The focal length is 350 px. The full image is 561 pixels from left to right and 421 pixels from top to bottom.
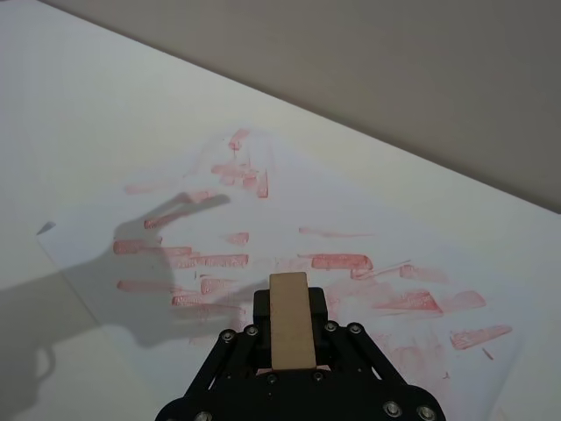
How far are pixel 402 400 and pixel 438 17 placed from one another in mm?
258

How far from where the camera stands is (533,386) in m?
0.19

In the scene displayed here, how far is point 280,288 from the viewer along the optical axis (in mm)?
157

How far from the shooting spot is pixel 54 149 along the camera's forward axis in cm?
31.4

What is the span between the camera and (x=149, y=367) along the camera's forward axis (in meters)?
0.19

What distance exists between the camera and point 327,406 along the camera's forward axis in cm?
10.0

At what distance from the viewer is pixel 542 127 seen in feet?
0.82

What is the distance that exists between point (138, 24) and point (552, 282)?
530 mm

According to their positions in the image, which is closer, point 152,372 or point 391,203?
point 152,372

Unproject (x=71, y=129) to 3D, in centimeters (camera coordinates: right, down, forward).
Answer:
(-20.3, -8.0, 33.5)

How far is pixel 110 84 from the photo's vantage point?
0.39m

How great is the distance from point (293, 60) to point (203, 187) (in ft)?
0.54

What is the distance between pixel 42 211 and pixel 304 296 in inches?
8.86

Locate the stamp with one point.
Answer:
(289,319)

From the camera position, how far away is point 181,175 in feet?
0.96

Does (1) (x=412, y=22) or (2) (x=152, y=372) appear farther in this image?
(1) (x=412, y=22)

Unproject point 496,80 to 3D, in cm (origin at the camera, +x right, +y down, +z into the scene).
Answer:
(15.9, -9.6, 25.0)

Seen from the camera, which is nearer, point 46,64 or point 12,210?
point 12,210
